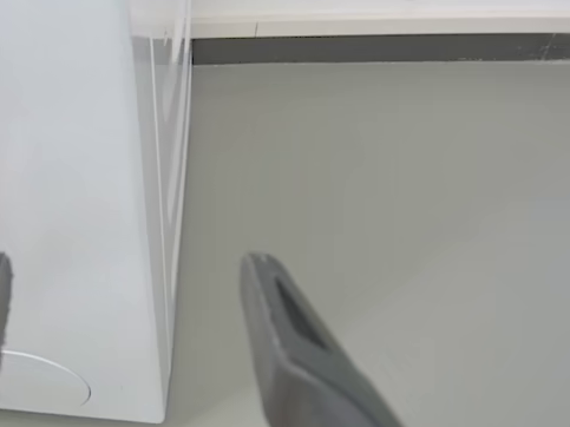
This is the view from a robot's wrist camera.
[request] the depth at the spot at (417,169)? (Unit: mm) Tell me briefly.
[reply] Somewhere near 786 millimetres.
[request] So how far away from us is the spot at (558,72) in this picture? (Unit: mm) Tell me briefly.
[reply] About 945 millimetres.
[request] What's the as-the-crow-flies distance from the spot at (274,362) to the spot at (438,177)? (Unit: mm) Answer in a sentence.
[reply] That's roughly 710 millimetres.
[request] Which object, the spot at (63,60) or the spot at (274,362), has more distance to the camera? Answer in a sentence.
[reply] The spot at (63,60) sits farther back.
[request] depth of the spot at (270,113)
(Unit: mm) Tell me briefly.
[reply] Approximately 842 millimetres.
[request] If I'm looking through this camera, how far away is the spot at (165,337)? (Unit: mm) Tell me briefly.
[reply] Roughly 434 millimetres from the viewpoint.
[request] How far is the spot at (438,177) from where the picture was taken? (Unit: mm) Answer in a sentence.
[reply] The camera is 779 millimetres from the spot at (438,177).
[request] Next, the distance between the spot at (558,72) and the spot at (270,113). (Unit: mm) Tell me briefly.
[reply] Approximately 407 millimetres.
